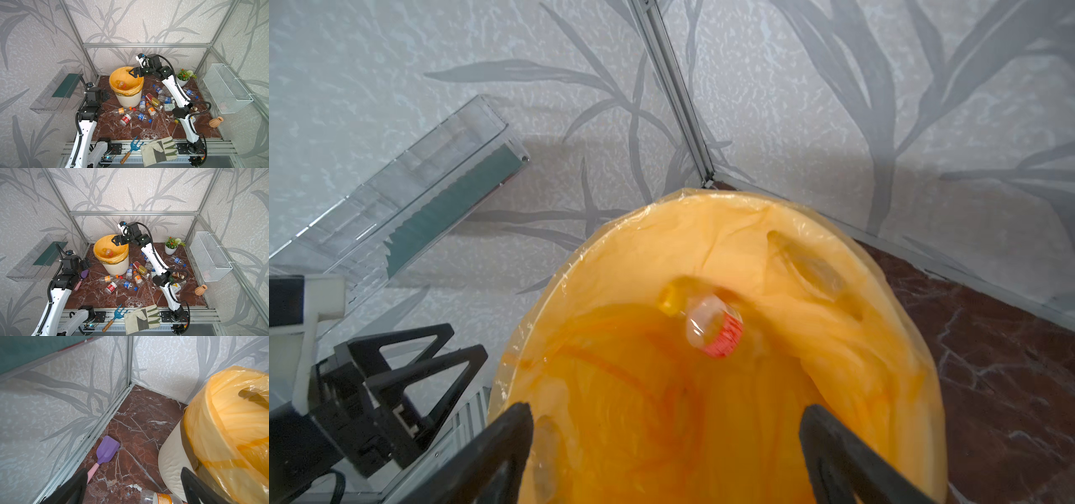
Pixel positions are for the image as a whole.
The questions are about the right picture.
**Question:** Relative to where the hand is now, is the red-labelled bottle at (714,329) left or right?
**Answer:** Right.

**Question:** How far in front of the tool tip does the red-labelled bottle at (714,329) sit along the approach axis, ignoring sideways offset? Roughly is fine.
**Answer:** 19 centimeters.

